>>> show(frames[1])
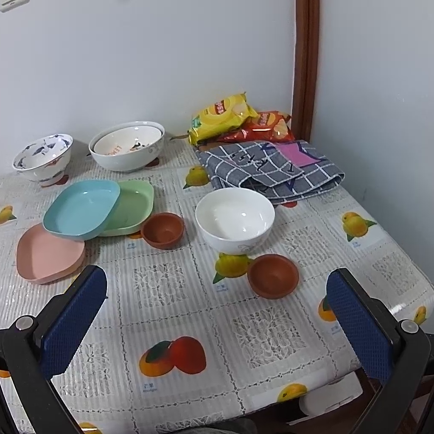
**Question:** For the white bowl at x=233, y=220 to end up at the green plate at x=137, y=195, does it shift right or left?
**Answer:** left

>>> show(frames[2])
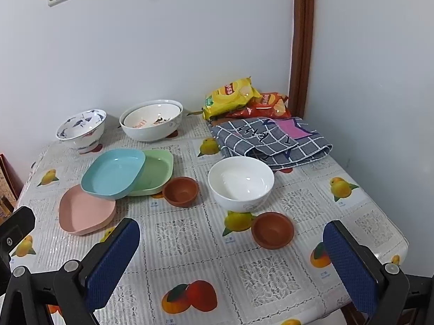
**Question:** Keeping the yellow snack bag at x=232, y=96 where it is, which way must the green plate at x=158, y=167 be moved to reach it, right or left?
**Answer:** right

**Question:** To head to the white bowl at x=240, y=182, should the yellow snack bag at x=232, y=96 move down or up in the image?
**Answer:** down

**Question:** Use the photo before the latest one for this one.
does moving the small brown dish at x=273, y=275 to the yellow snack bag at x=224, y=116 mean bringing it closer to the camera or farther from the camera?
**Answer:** farther

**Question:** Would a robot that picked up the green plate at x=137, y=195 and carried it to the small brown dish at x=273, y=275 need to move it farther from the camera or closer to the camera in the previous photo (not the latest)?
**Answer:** closer

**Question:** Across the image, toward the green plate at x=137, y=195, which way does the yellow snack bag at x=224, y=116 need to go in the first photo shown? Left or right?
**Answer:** left

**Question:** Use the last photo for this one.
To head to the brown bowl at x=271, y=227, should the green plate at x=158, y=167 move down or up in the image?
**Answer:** down

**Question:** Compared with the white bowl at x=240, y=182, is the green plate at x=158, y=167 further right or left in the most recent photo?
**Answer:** left

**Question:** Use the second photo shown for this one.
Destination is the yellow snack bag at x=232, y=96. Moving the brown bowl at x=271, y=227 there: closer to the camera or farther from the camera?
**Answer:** farther

